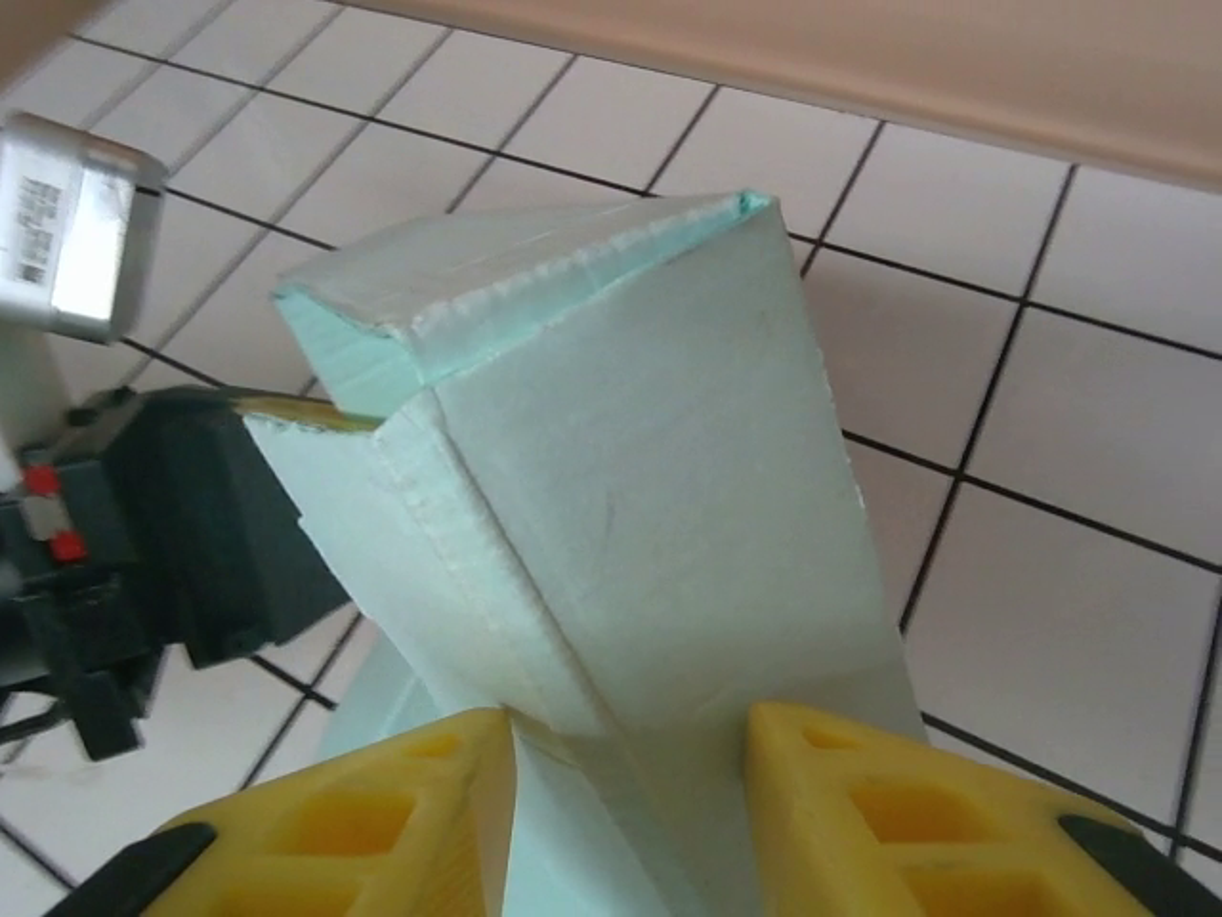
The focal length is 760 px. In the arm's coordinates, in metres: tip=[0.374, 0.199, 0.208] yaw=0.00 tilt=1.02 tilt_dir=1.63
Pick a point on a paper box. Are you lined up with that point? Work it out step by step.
Paper box: pixel (631, 497)
Going straight down, the gripper lands at: (627, 745)
Offset right in the image ≈ 0.004 m
Offset up in the image ≈ 0.018 m
Image right, in the arm's axes = (cos(yaw), sin(yaw)) = (cos(0.00), sin(0.00)) = (1.000, 0.000)
Image up, in the arm's axes = (-sin(yaw), cos(yaw)) = (0.000, 1.000)
Move = offset right × image right + offset up × image up = 0.004 × (1.000, 0.000) + 0.018 × (0.000, 1.000) = (0.004, 0.018) m
Goal = tip + move = (0.374, 0.199) + (0.004, 0.018) = (0.378, 0.217) m
Distance to move = √(0.004² + 0.018²) = 0.018 m
Lined up (within 0.02 m)? 0.018 < 0.02, so yes
